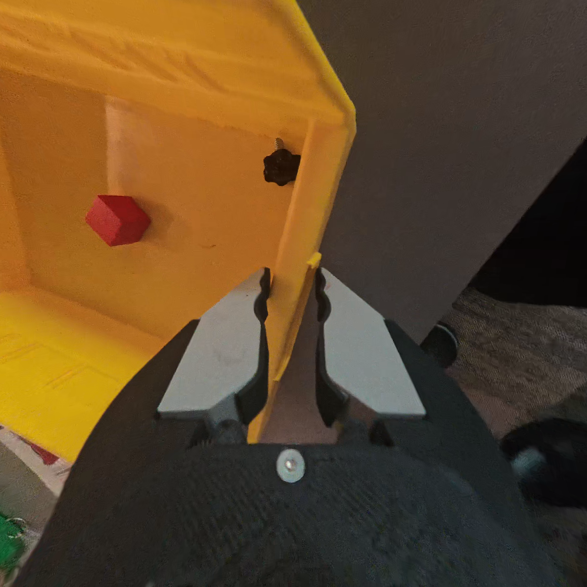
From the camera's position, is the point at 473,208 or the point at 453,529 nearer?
the point at 453,529

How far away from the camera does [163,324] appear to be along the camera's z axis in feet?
0.76

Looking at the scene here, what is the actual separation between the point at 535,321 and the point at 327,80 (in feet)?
3.72

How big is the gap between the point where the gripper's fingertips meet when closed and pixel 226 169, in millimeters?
82

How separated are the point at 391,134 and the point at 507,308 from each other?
1.00 metres

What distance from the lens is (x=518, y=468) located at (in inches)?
36.96

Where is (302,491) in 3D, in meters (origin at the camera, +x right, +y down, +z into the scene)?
(0.002, 0.037, 0.046)

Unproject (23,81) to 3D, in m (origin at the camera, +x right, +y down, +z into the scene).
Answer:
(-0.195, -0.154, 0.179)

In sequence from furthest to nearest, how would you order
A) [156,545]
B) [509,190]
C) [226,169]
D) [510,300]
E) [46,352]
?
[510,300] > [46,352] > [226,169] > [509,190] > [156,545]

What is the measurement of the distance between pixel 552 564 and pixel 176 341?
98 mm

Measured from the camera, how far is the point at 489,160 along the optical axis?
13.2 centimetres

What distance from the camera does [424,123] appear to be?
0.14 metres

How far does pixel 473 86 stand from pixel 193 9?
0.14m

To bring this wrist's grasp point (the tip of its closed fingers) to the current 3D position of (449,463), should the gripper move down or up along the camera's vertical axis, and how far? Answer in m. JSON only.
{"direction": "down", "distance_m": 0.051}

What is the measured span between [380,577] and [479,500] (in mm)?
26

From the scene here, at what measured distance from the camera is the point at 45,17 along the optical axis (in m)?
0.09

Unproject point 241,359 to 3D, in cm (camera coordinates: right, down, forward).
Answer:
(-1.7, 2.1, 7.8)

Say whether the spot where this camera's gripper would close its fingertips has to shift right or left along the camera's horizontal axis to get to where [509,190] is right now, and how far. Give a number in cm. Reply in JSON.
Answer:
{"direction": "right", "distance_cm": 11.7}

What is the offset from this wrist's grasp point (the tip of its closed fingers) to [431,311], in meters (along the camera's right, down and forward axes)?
(0.093, 0.026, 0.013)

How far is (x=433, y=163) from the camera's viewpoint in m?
0.14

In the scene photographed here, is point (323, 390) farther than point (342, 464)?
Yes

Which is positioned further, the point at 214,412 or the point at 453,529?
the point at 214,412

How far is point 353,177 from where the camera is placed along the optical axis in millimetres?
153

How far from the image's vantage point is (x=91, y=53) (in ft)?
0.38

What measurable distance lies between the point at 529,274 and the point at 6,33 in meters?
0.46

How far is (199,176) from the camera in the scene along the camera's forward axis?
0.558ft

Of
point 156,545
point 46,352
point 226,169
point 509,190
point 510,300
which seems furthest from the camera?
point 510,300
